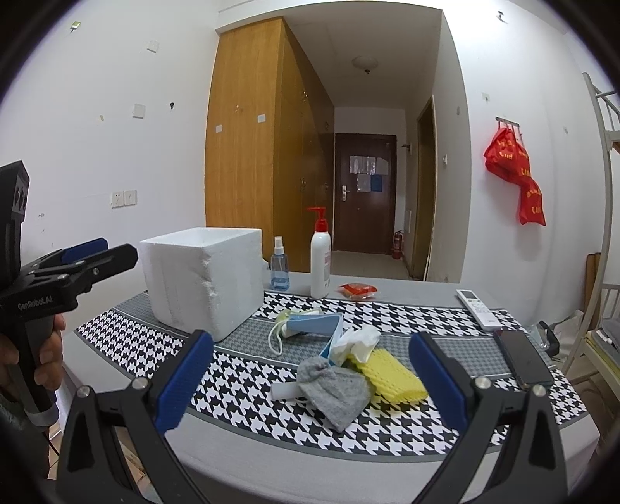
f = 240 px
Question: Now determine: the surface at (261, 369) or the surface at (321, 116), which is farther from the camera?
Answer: The surface at (321, 116).

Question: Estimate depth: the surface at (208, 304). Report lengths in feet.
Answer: 1.1 feet.

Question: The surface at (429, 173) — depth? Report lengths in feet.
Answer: 7.9 feet.

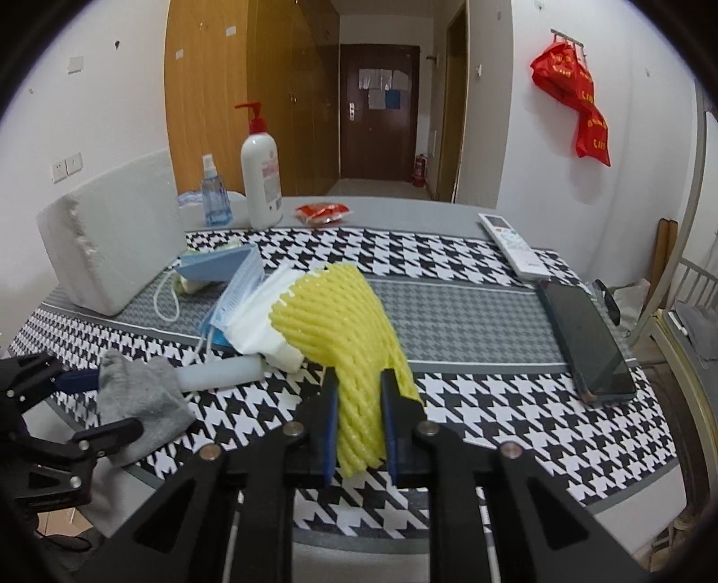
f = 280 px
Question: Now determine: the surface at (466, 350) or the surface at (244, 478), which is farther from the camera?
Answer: The surface at (466, 350).

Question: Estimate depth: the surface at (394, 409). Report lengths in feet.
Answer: 0.3 feet.

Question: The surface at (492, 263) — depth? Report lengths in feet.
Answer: 1.1 feet.

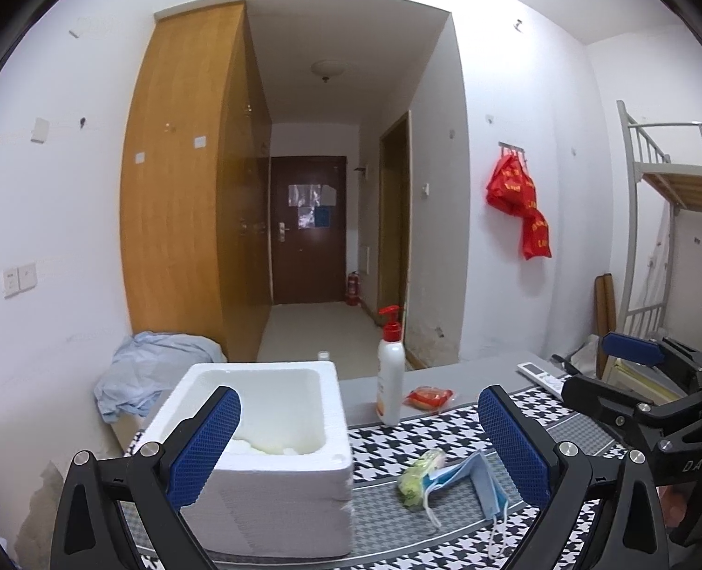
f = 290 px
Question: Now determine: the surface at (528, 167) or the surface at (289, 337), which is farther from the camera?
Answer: The surface at (289, 337).

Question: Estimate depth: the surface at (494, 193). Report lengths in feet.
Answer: 4.2 feet.

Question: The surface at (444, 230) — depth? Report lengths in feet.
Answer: 5.4 feet.

